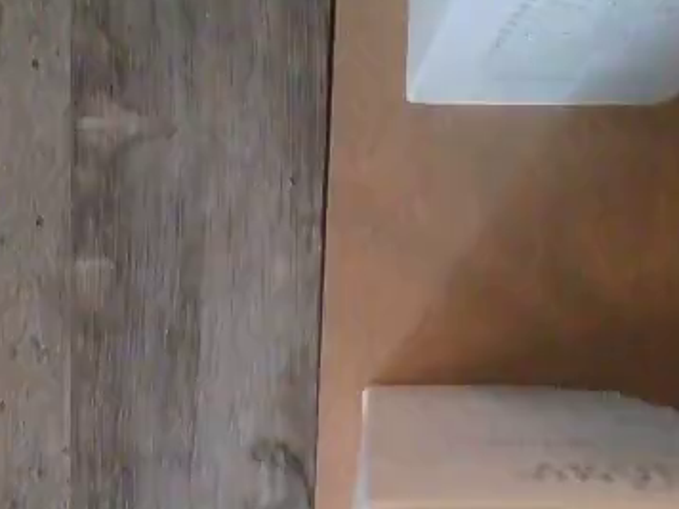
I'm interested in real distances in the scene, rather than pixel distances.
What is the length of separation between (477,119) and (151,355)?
0.14 meters

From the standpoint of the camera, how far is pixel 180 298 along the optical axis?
36.4 centimetres

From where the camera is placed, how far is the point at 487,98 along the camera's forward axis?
0.28 m

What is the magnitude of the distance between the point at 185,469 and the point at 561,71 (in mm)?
187

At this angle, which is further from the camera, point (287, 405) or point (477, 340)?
point (287, 405)

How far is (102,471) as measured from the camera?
1.190 feet

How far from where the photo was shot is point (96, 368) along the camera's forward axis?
0.36 m

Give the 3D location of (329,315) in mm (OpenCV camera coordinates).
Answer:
(-3, 16, 297)

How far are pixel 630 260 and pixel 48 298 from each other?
180 millimetres

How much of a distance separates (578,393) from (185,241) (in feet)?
0.46

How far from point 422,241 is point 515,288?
0.03 m

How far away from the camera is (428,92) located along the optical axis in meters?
0.28

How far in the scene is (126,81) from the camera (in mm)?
365

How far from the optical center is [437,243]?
0.968 feet

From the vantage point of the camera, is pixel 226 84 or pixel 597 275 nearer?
pixel 597 275

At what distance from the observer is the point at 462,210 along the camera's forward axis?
0.29 metres

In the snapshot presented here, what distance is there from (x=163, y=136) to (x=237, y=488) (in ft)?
0.38

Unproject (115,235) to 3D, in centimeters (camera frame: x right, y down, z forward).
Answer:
(-7.1, -0.6, 36.4)

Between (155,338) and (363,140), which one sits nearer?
(363,140)

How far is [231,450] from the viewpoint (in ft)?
1.20

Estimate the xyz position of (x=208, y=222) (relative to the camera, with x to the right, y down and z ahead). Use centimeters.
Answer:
(-4.1, -1.0, 36.5)
